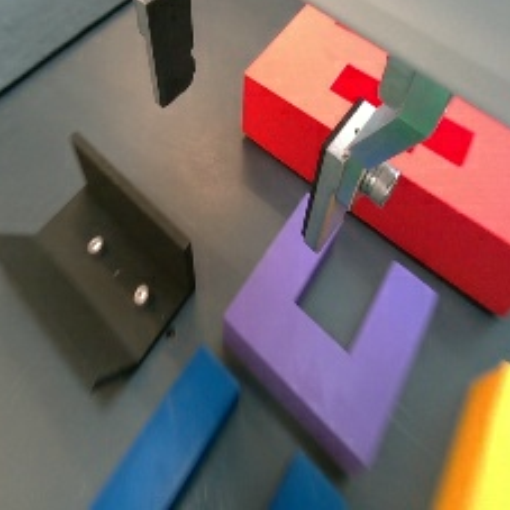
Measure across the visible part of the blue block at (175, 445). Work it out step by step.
Physical size ≈ 3.2 cm
Edge pixels: (147, 427), (199, 461)
Apparent size = sqrt((199 - 147)^2 + (461 - 427)^2) = 62 px
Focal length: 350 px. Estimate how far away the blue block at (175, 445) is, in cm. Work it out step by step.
Distance = focal length * physical size / apparent size = 350 * 3.2 / 62 = 18.1 cm
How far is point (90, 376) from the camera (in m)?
0.195
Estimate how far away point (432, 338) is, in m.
0.244
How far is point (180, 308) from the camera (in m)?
0.254
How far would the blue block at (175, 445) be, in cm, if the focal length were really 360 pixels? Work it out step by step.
Distance = focal length * physical size / apparent size = 360 * 3.2 / 62 = 18.6 cm
